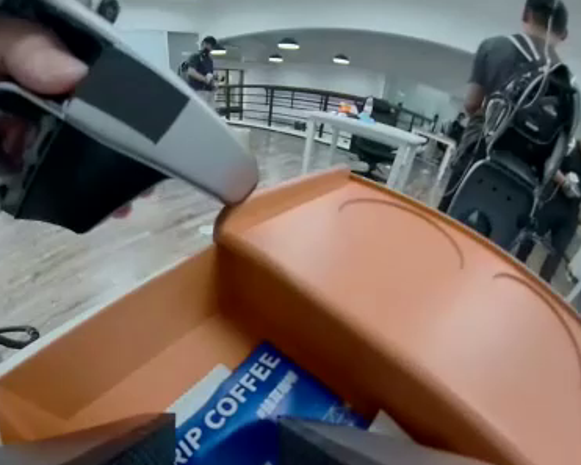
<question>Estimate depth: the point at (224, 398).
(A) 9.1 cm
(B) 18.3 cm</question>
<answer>(A) 9.1 cm</answer>
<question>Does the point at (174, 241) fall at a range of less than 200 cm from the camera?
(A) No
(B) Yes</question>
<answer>(B) Yes</answer>
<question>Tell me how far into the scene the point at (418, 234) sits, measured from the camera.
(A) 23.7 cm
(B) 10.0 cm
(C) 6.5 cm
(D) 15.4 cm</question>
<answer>(D) 15.4 cm</answer>
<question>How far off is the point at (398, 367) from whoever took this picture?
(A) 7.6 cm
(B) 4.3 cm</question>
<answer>(A) 7.6 cm</answer>
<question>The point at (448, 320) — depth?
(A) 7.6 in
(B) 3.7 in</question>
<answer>(B) 3.7 in</answer>
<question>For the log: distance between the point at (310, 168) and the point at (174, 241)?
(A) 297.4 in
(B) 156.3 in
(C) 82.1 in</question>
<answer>(C) 82.1 in</answer>
